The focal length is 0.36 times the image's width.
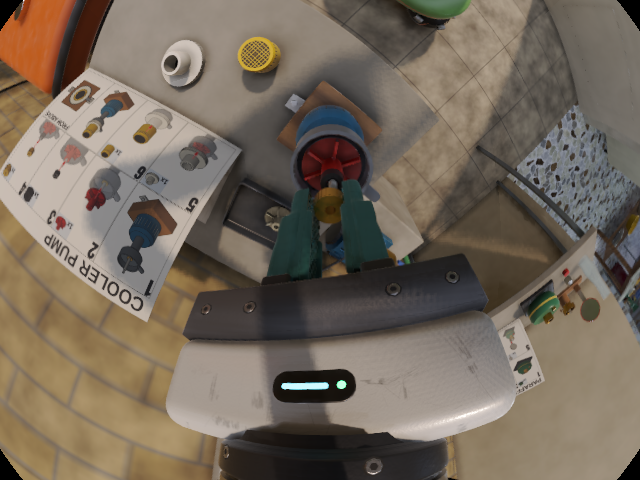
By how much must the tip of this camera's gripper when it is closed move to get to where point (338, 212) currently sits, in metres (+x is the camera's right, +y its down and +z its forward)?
(0.005, 0.007, -0.007)

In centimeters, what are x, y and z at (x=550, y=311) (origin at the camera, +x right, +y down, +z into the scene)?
(73.9, 22.9, 44.6)

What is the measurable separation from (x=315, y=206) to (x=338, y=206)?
1.4 cm

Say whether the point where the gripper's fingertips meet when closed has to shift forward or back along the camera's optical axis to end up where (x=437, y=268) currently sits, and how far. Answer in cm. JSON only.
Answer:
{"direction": "back", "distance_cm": 9.0}

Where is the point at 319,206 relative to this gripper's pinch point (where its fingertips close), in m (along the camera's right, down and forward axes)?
(-0.007, 0.004, -0.009)

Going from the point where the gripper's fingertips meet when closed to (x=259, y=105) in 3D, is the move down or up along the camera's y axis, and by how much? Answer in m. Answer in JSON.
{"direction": "up", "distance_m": 0.184}

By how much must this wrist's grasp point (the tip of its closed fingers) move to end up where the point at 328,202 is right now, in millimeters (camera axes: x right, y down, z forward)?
(-1, 2, -11)

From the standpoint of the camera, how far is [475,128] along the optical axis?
0.93 m

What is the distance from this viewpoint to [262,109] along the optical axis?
0.31 metres

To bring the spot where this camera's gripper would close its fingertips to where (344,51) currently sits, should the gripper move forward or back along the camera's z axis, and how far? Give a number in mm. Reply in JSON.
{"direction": "forward", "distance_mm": 100}

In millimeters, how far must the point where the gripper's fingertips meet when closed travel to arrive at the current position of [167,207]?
252

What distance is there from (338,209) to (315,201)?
1.5cm

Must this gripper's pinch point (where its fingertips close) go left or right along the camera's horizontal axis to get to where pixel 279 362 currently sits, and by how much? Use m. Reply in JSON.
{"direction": "left", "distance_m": 0.017}

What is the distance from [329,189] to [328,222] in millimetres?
22

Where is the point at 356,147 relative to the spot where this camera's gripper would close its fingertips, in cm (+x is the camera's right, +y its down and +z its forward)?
(2.6, -5.8, 4.1)

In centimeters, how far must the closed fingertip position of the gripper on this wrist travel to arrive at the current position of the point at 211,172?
25.0

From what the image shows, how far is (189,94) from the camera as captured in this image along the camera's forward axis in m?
0.28

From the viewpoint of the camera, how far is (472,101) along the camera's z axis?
2.744 ft

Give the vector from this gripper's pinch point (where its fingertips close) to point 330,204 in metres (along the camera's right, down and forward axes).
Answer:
(0.000, 0.003, -0.010)

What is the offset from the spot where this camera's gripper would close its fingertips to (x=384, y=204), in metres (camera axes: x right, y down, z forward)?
(0.217, -0.098, 0.619)
